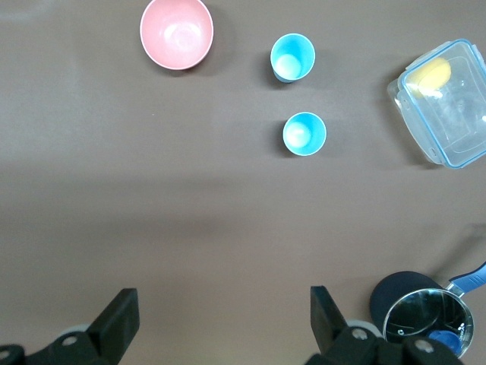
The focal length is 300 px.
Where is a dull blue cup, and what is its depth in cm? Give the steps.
Pixel: (292, 55)
Edge pixels: (285, 35), (300, 78)
Size in pixels = √((300 − 285)² + (78 − 35)²) = 46 px
Physical size ≈ 8.4 cm
Depth = focal length × physical size / size in pixels = 300 × 8.4 / 46 = 54.8 cm
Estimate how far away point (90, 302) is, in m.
0.676
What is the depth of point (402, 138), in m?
0.598
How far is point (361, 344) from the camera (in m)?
0.099
